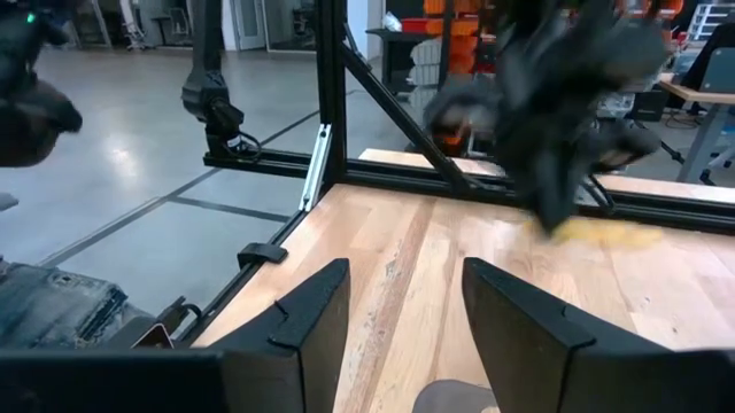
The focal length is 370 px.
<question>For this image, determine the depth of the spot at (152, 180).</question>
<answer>Around 2.610 metres.</answer>
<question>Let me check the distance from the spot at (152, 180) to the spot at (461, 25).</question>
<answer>Around 2.333 metres.</answer>
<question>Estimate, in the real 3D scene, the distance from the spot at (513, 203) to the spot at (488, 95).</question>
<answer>Around 0.384 metres.</answer>
